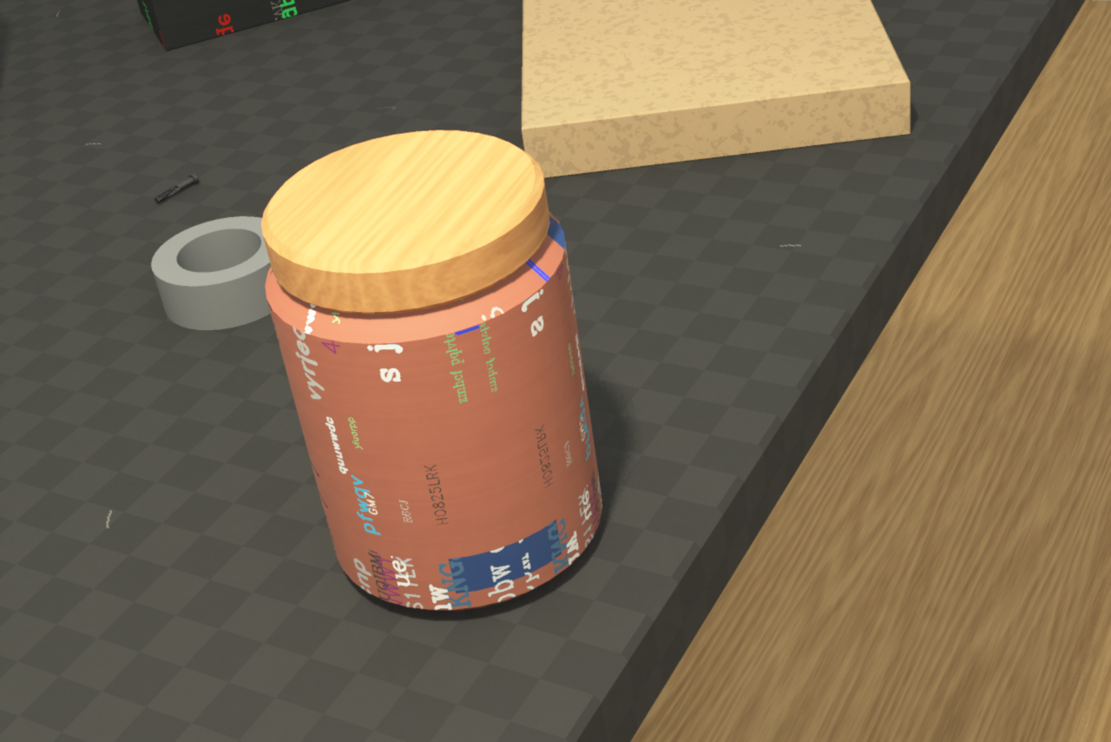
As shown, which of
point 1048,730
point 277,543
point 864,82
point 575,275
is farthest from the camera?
point 1048,730

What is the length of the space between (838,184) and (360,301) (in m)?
0.28

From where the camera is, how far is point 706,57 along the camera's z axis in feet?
2.19

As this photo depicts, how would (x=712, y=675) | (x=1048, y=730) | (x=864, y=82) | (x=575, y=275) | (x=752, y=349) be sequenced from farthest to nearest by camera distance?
(x=712, y=675) > (x=1048, y=730) > (x=864, y=82) > (x=575, y=275) > (x=752, y=349)

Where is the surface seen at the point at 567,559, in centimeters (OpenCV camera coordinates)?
(0.3, 5.2, 43.8)

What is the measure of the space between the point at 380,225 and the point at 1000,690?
1.39 meters

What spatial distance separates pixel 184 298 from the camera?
575mm

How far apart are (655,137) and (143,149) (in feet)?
0.80

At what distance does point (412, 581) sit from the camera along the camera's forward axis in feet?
1.40

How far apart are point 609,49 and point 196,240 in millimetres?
202

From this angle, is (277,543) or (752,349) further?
(752,349)

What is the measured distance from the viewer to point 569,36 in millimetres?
703

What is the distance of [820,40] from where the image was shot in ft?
2.18

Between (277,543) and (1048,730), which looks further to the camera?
(1048,730)

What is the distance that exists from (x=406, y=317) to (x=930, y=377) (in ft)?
5.88

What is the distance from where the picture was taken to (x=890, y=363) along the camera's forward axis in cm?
213.3

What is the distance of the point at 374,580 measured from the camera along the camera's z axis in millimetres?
435

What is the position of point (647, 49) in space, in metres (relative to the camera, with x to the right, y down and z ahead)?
(0.039, -0.138, 0.681)

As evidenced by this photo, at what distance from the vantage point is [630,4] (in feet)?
2.38

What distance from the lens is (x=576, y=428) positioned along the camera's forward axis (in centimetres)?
42.6

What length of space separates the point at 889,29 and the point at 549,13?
0.16 meters

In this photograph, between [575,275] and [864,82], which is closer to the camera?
[575,275]

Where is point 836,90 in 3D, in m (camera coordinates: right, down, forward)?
(0.111, -0.111, 0.626)
